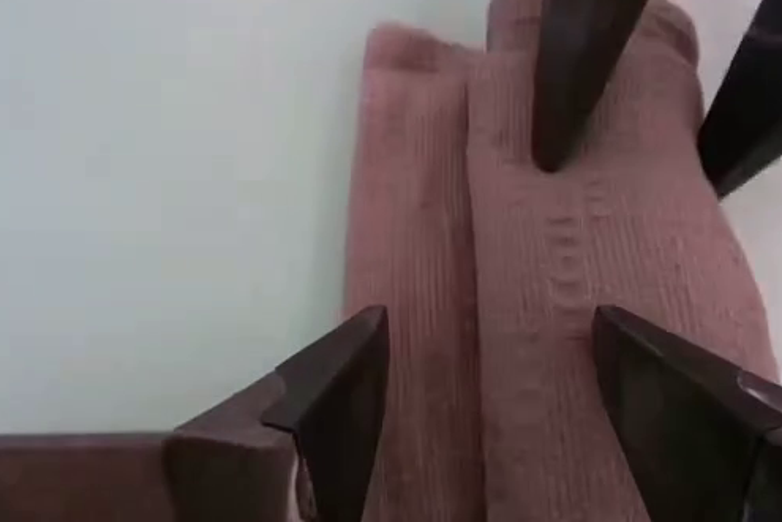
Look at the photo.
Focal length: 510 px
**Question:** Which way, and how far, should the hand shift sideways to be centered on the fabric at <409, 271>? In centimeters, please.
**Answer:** left 1.9 centimeters

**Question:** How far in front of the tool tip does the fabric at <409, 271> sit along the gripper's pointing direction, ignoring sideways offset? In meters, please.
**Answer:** 0.021 meters

